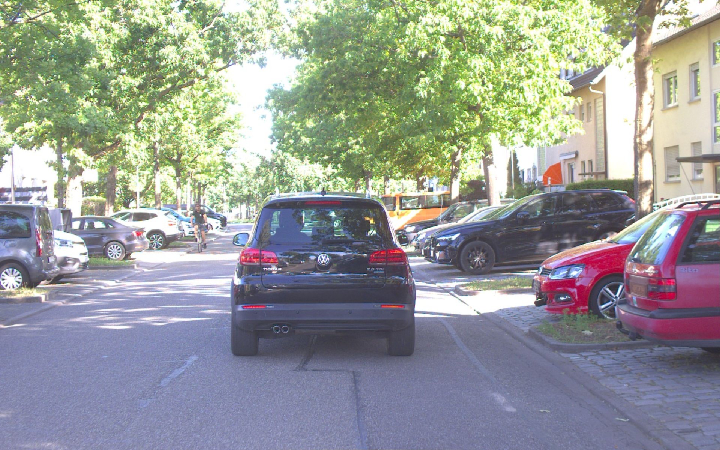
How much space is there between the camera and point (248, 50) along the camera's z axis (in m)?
43.8

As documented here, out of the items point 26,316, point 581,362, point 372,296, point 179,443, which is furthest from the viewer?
point 26,316

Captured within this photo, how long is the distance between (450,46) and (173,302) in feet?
59.1

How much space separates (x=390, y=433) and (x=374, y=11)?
3986 centimetres

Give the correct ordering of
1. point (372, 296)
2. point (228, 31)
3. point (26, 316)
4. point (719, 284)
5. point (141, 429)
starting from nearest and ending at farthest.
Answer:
point (141, 429), point (719, 284), point (372, 296), point (26, 316), point (228, 31)

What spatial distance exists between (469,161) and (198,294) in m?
27.9

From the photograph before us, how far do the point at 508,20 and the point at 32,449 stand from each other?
97.0ft

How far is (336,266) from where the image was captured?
11.8m

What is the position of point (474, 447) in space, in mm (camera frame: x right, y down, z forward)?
(778, 1496, 8525)

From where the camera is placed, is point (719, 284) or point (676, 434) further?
point (719, 284)

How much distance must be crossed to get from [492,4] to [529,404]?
3023 centimetres

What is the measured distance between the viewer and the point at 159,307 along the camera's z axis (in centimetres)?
2142

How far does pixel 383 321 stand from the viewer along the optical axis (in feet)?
38.9

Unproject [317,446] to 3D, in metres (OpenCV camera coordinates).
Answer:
(-0.26, 1.49, 8.52)

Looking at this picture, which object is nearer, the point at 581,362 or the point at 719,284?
the point at 719,284

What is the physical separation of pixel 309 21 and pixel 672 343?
4111cm

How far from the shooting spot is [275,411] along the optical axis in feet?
32.7

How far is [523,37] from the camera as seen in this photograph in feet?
138

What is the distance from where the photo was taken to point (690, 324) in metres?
10.8

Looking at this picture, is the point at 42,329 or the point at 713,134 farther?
the point at 713,134

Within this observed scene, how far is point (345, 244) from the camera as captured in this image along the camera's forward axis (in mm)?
11966

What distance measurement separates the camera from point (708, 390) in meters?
10.6

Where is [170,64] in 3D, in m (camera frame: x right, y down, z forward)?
(-6.46, -5.36, 44.36)
